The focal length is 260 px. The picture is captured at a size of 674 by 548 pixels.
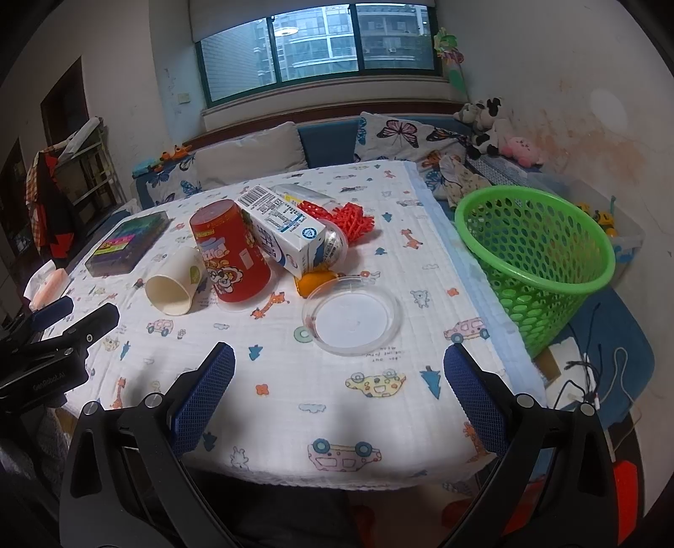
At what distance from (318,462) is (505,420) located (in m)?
0.156

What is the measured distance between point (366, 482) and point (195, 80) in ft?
8.282

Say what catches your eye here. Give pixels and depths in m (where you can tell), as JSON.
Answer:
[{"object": "green mesh basket", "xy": [535, 257]}, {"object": "orange peel", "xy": [314, 280], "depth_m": 0.281}, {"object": "clear plastic lid", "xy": [354, 314]}]

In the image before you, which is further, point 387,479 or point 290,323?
point 290,323

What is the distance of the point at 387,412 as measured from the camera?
0.183 metres

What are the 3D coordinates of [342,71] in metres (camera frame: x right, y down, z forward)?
(0.029, -1.625, 1.651)

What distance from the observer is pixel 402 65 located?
159.3 centimetres

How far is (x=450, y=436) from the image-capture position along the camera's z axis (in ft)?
0.514

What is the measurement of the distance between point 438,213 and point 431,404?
0.319m

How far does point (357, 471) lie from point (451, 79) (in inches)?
76.74

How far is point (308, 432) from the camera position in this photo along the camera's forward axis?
0.177 metres

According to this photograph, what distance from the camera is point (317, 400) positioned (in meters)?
0.199

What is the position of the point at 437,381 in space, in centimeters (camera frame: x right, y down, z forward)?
(8.4, 9.3, 19.8)

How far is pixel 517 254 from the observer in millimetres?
439

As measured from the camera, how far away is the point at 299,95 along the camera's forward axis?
64.91 inches

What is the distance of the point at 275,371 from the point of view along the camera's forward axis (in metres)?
0.225

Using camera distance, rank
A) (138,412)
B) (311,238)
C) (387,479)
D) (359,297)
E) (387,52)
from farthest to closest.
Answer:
(387,52) > (359,297) > (311,238) > (387,479) > (138,412)

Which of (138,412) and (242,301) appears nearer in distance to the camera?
(138,412)
